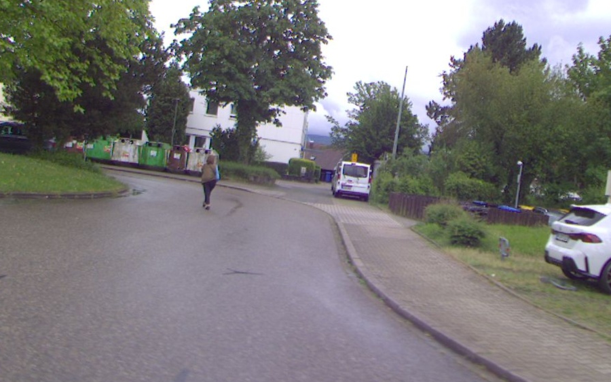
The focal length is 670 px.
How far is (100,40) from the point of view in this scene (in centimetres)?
2508

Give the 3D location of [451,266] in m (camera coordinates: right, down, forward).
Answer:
(2.83, 1.40, 12.77)

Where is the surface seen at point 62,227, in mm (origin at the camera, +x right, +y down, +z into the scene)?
(-4346, 619, 12407)

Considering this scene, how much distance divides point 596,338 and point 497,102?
3603 cm

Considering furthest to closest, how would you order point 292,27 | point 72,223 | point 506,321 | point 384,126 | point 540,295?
point 384,126, point 292,27, point 72,223, point 540,295, point 506,321

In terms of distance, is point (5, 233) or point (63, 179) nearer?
point (5, 233)

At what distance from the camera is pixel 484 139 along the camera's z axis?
1556 inches

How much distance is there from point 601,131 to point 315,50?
18876mm

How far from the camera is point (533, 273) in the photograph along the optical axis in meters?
12.8

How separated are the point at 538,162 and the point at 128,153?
23.4m

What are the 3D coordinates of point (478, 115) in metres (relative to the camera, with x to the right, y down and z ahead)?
(10.10, -4.24, 38.19)

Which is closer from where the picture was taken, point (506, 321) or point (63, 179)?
point (506, 321)

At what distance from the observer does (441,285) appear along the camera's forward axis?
1040cm

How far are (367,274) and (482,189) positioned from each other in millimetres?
27833

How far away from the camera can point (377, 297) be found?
9.14 meters

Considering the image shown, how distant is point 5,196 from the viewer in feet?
52.9

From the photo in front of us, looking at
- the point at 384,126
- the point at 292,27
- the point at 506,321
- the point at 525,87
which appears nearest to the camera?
the point at 506,321

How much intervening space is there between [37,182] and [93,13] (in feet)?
28.5

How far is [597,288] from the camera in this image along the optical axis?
37.7 feet

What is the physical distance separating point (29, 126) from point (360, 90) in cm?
5618

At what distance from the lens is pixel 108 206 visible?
1737 centimetres

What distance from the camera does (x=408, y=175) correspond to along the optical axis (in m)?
36.9

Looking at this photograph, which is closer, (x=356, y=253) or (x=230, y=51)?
(x=356, y=253)
